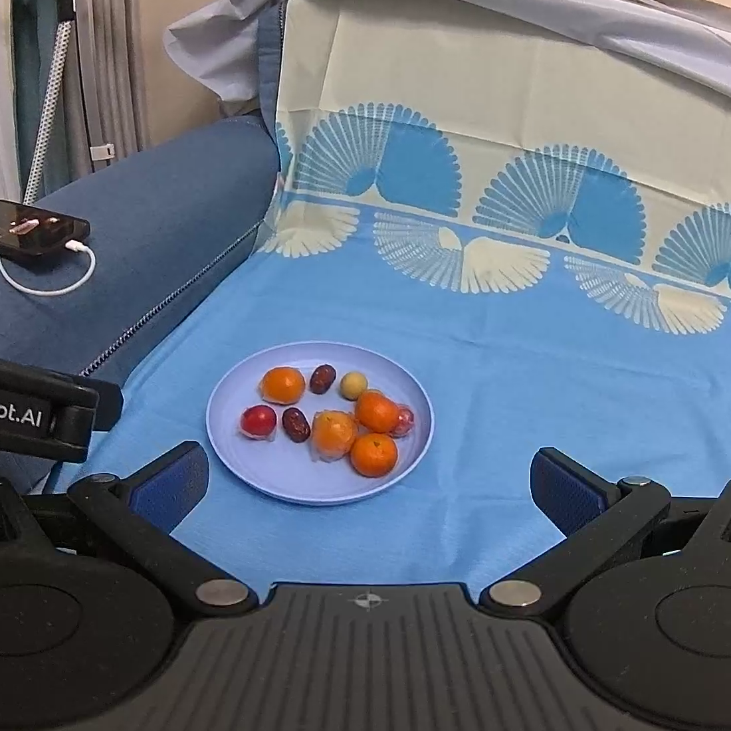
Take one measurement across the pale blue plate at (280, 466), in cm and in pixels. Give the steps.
Actual span ≈ 19.6 cm
Opposite edges: (207, 423), (432, 423)
Span in pixels = 432 - 207 = 225 px
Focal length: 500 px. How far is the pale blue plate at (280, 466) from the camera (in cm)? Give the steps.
Distance = focal length · actual span / span in pixels = 500 · 19.6 / 225 = 43.6 cm
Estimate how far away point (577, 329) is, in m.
0.591
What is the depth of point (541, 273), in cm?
69.4
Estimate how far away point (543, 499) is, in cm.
12.1
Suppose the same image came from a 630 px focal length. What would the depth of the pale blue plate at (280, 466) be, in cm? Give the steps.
Distance = focal length · actual span / span in pixels = 630 · 19.6 / 225 = 54.9 cm
